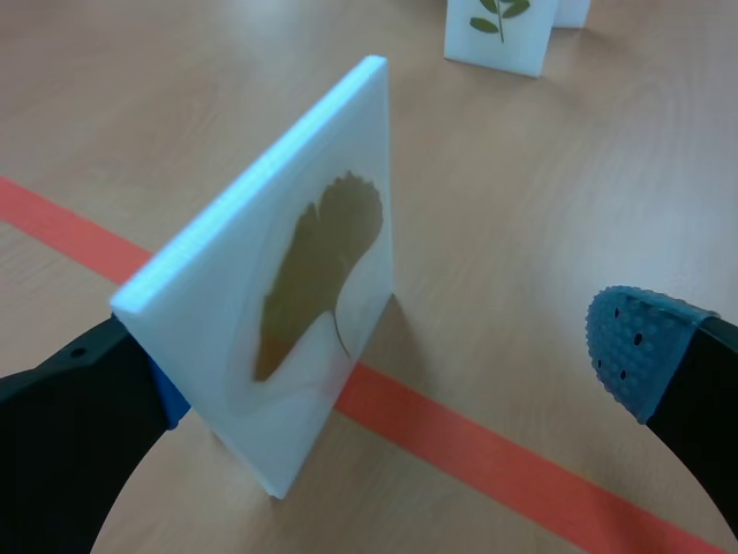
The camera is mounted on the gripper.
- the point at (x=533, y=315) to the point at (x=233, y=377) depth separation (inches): 3.4
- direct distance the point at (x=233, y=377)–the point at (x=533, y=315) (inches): 5.0
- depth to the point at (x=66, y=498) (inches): 2.6
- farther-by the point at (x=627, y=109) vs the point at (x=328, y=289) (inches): 5.1
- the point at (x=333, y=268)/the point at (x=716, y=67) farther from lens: point at (x=716, y=67)
